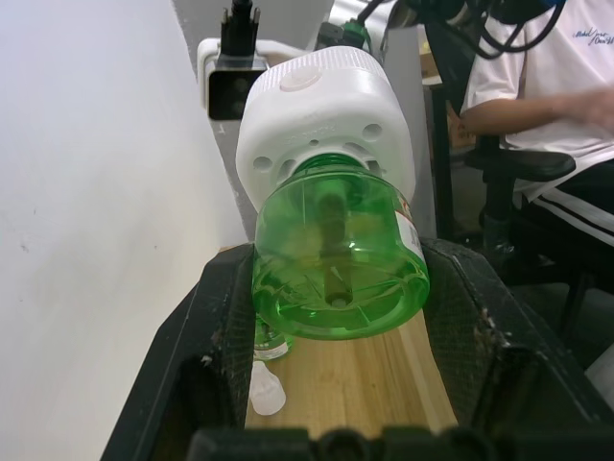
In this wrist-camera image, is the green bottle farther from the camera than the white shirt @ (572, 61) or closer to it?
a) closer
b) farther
a) closer
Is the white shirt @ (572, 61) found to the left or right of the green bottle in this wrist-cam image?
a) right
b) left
a) right
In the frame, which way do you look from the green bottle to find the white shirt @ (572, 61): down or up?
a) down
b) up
b) up
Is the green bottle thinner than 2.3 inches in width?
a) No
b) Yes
b) Yes
